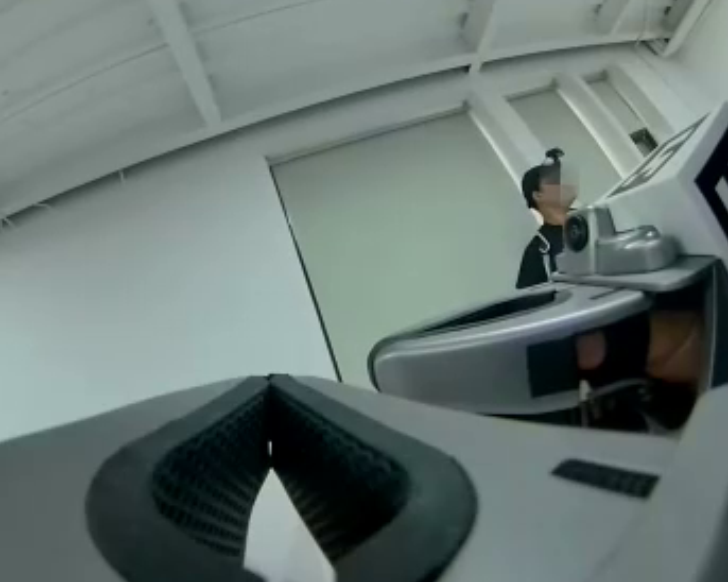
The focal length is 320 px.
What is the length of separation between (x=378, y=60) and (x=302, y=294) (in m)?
1.55

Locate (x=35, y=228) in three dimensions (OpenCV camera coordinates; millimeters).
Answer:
(-2158, -303, 1383)

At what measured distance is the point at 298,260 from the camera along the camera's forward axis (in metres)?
1.61

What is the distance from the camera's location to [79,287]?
1392mm

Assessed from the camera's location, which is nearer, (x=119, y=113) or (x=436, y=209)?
(x=119, y=113)

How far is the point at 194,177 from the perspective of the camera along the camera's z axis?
1614mm

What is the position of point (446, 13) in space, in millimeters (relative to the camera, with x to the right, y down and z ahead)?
(663, -1691, 1637)

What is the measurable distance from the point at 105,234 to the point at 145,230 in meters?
0.29

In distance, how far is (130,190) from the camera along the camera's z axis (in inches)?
60.54

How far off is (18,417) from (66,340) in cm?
62.6

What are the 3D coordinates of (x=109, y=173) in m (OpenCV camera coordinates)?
(-1.530, -0.673, 1.440)

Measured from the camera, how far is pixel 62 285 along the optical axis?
4.503ft

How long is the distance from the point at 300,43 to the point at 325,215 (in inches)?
40.74

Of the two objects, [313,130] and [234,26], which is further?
[313,130]

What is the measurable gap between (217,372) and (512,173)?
2193 millimetres

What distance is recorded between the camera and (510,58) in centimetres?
217.0

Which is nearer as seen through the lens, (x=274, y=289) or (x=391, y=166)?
(x=274, y=289)

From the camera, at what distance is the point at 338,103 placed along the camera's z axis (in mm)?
1861

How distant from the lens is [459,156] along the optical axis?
212.8 cm

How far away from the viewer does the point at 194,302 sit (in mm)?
1495

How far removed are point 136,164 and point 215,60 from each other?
2.880ft
